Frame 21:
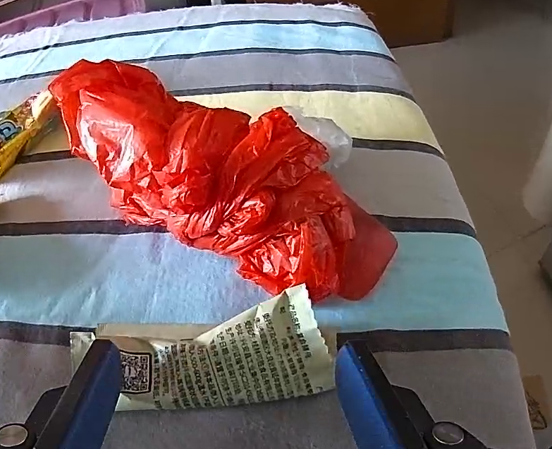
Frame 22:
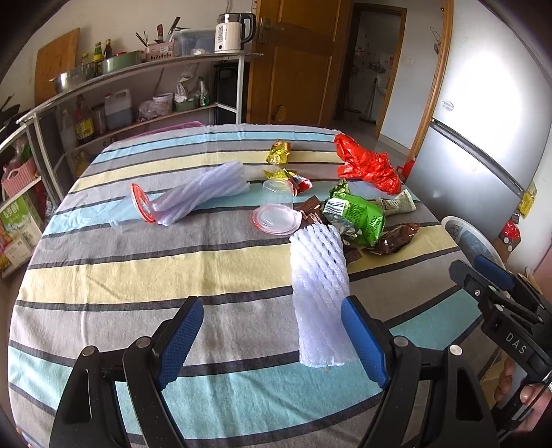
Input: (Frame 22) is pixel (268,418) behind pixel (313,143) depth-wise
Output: Nope
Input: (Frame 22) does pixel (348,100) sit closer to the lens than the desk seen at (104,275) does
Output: Nope
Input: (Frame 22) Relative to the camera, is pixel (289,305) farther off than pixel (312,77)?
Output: Nope
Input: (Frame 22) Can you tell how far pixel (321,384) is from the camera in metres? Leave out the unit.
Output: 0.112
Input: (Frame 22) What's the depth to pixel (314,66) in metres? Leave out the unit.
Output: 1.055
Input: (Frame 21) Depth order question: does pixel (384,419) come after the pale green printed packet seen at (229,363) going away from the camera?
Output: Nope
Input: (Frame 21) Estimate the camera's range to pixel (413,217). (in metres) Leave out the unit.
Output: 0.173
